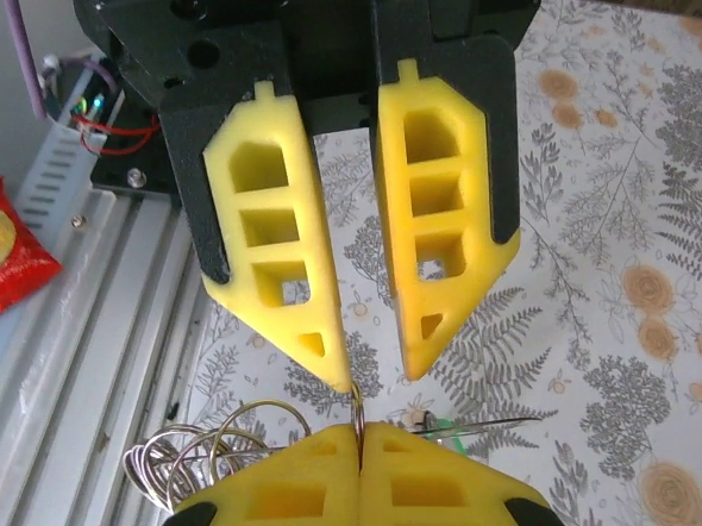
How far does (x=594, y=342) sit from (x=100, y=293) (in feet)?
1.129

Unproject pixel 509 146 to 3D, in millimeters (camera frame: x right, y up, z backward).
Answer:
(32, 23, -92)

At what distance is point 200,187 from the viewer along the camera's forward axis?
92 mm

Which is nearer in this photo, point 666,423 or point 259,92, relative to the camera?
point 259,92

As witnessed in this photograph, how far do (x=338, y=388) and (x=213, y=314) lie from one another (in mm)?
230

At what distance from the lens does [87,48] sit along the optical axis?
1.354ft

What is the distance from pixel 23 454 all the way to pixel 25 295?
10.0 centimetres

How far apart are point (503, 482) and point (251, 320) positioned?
0.184ft

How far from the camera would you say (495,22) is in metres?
0.111

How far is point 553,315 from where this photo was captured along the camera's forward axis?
13.18 inches

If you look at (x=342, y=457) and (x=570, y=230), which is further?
(x=570, y=230)

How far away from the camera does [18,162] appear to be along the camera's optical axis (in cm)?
35.0

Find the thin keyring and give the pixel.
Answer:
[358, 405]

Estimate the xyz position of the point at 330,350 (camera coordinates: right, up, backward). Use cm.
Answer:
(-0.4, -1.8, -9.8)

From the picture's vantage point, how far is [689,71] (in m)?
0.479

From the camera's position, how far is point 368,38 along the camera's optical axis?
0.340ft

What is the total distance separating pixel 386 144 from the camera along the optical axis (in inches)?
3.58

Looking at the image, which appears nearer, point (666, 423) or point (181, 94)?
point (181, 94)
